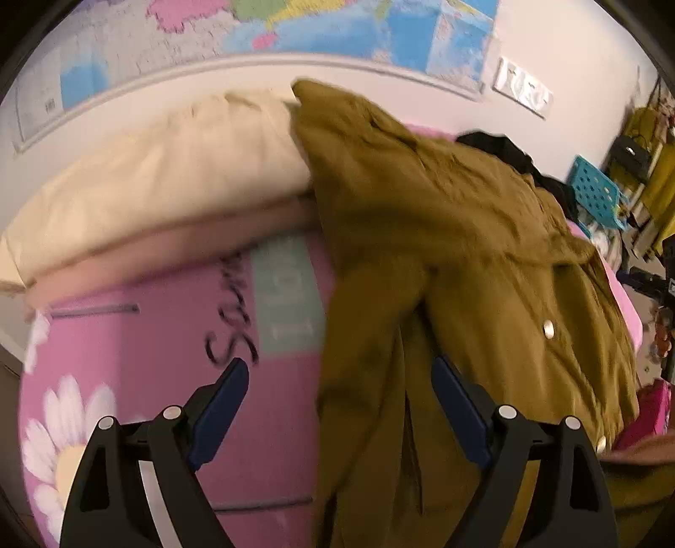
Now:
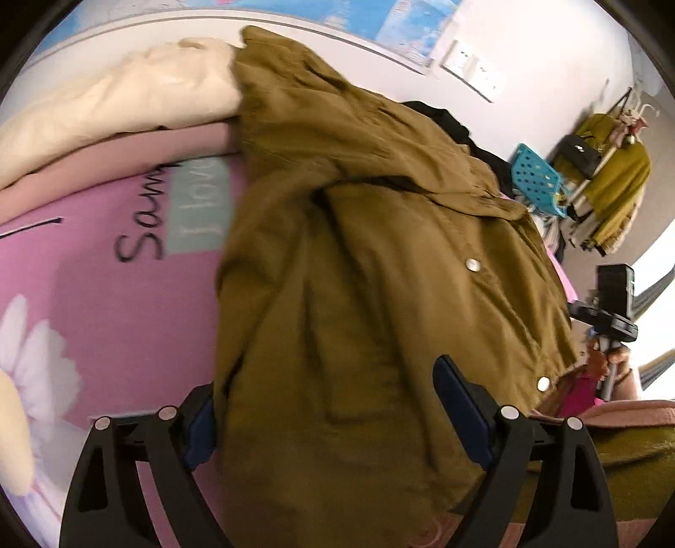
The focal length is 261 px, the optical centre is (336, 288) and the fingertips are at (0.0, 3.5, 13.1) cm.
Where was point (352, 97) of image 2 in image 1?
[424, 155]
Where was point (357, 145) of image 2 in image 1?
[443, 228]
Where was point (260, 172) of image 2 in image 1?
[348, 266]
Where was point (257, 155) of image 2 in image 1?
[341, 246]
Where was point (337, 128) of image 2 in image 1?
[421, 209]
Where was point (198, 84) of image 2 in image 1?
[261, 157]
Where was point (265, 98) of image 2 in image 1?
[339, 175]
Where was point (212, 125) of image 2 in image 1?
[285, 203]
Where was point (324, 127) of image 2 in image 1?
[407, 209]
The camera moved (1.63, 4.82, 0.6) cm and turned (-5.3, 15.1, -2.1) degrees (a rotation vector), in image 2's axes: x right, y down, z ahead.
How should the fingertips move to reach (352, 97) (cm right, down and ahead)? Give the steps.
Same point in image 1: (424, 155)
Lens distortion: too large to triangulate
Estimated depth ~ 19.9 cm
Right of the camera ~ 1.5 cm
Down from the camera ~ -18.1 cm
From the fingertips = (right, down, depth) - fingertips = (1.5, -18.1, 19.9) - (0.0, 3.5, 13.1) = (1.5, -21.6, 6.8) cm
Would closing now pinch that exact spot? no
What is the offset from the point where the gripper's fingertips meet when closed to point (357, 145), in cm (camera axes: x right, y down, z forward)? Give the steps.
Same point in image 1: (443, 228)
Lens distortion: too large to triangulate
Estimated depth ~ 16.6 cm
Right of the camera ~ 1.4 cm
Down from the camera ~ -10.2 cm
From the fingertips = (right, down, depth) - fingertips = (1.4, -10.2, 16.6) - (0.0, 3.5, 13.1) = (1.4, -13.7, 3.5) cm
Would closing now pinch that exact spot? no
